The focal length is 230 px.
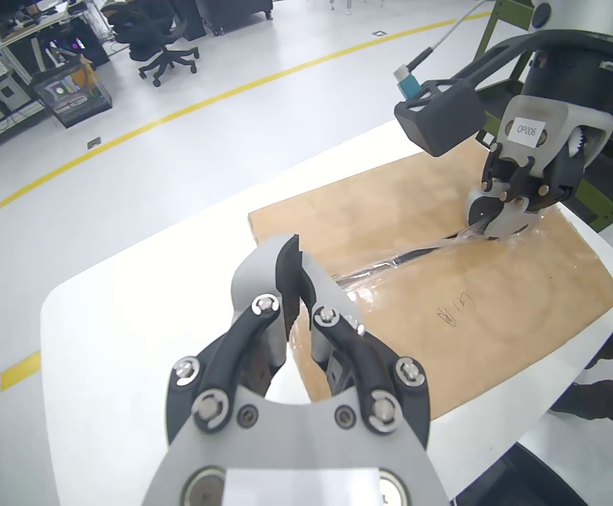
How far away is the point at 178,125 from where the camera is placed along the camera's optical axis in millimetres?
1771

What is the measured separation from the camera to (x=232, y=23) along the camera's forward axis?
2.665 metres

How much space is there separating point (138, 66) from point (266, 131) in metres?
2.177

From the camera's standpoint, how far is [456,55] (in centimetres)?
198.4

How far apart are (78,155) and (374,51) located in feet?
9.195

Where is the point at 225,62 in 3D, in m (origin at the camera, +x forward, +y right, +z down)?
(2.238, -0.739, -1.974)

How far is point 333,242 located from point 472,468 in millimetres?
335

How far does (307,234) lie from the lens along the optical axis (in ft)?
0.822

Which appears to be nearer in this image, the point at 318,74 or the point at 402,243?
the point at 402,243

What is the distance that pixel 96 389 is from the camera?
0.346 m

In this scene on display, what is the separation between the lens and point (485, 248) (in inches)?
8.81

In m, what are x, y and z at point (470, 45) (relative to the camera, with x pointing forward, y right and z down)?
(2.077, 1.731, -2.114)

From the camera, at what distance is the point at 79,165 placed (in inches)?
65.25

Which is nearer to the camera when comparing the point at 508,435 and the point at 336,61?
the point at 508,435

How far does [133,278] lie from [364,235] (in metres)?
0.443

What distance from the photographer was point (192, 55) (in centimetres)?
233.5

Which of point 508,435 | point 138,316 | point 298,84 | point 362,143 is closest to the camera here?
point 508,435

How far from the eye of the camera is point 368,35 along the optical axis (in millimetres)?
2313

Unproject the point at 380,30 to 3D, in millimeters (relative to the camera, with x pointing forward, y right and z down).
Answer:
(2363, 917, -2494)

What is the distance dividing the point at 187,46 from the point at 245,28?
30.54 inches

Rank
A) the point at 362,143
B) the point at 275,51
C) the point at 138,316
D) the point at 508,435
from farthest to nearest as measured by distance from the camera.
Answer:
the point at 275,51 > the point at 362,143 > the point at 138,316 > the point at 508,435

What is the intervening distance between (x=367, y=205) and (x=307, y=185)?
0.266 meters

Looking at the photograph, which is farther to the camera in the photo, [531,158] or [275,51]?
[275,51]
